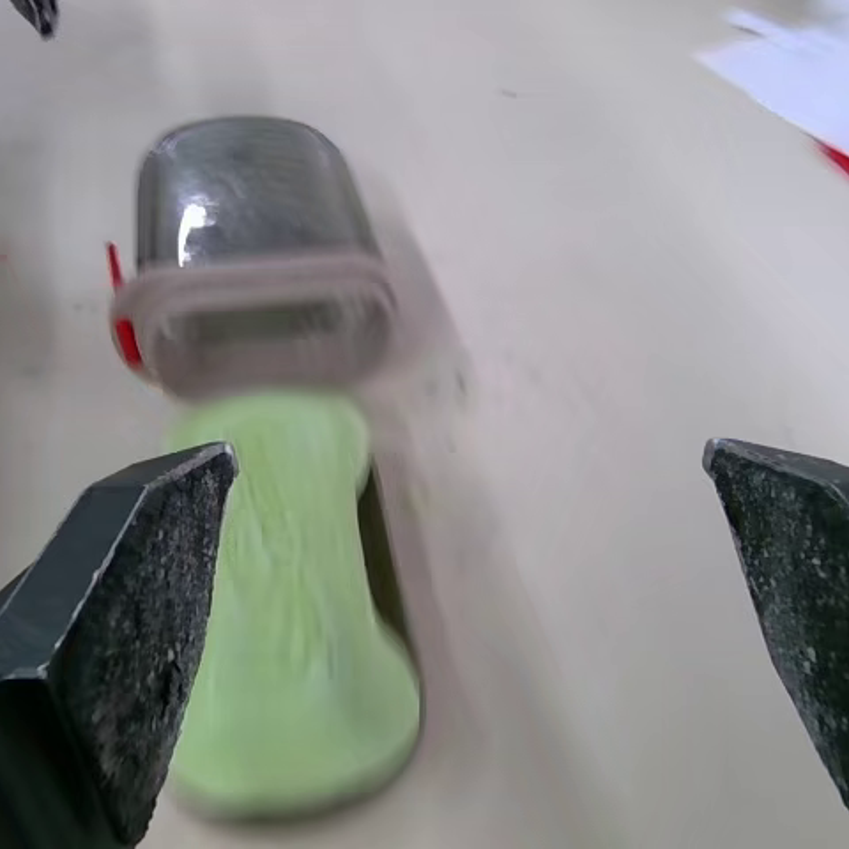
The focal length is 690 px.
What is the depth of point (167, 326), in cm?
17.4
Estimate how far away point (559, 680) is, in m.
0.161
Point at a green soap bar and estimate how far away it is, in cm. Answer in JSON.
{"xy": [303, 708], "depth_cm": 13.5}
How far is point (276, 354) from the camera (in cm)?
18.5
